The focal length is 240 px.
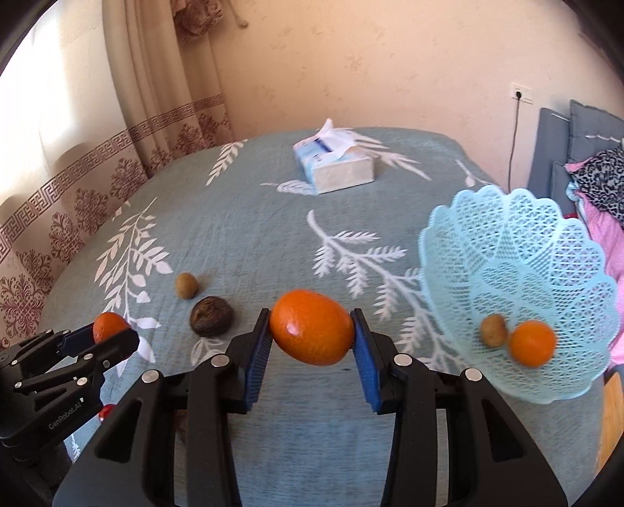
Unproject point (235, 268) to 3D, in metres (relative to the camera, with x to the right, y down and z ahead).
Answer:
(-0.081, 0.014, 0.255)

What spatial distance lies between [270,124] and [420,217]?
99.8 centimetres

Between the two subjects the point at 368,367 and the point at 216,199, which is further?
the point at 216,199

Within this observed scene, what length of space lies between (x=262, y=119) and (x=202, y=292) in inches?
40.79

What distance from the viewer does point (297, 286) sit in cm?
22.6

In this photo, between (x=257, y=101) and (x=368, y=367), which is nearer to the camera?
(x=368, y=367)

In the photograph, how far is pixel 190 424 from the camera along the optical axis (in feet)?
0.146

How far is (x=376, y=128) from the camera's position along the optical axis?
471mm

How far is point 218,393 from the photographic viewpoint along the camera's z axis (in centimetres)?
6.0

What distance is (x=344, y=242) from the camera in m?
0.257

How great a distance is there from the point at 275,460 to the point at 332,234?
0.746 ft

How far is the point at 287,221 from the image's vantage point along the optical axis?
0.299 meters

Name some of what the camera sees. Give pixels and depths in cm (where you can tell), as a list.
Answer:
- light blue lattice basket (519,254)
- small brown fruit (493,330): 13.3 cm

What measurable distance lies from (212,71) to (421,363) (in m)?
1.222

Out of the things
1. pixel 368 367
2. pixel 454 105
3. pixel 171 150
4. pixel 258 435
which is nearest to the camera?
pixel 368 367

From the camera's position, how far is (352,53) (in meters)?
0.747

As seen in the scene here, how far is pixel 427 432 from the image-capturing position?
0.042 meters

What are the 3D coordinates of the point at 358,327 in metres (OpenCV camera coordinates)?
(0.022, 0.031, 0.100)
